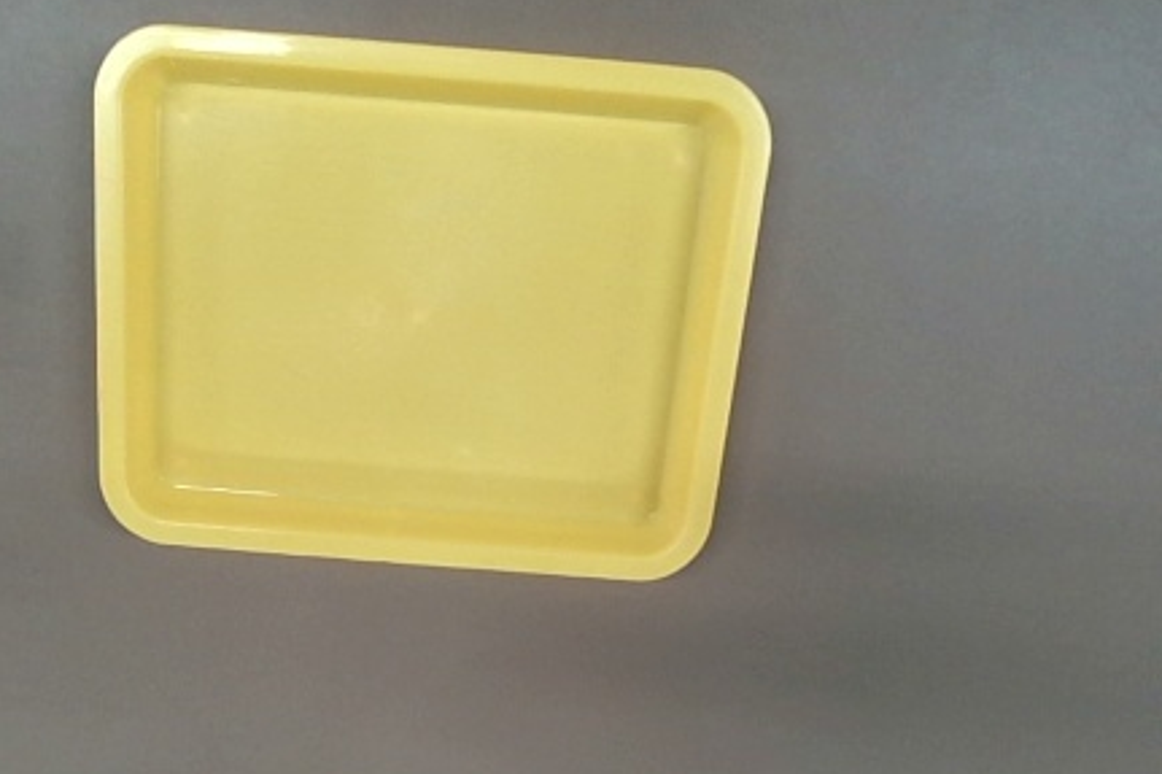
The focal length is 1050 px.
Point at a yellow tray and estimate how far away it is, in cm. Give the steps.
Location: (424, 287)
Edges: (97, 279), (739, 330)
Apparent size = sqrt((739 - 97)^2 + (330 - 279)^2) = 644 px
Real size: about 33.2 cm
Distance = focal length * real size / apparent size = 1050 * 33.2 / 644 = 54.1 cm
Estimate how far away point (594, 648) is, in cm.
61.9
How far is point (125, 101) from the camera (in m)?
0.512
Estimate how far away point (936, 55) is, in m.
0.521
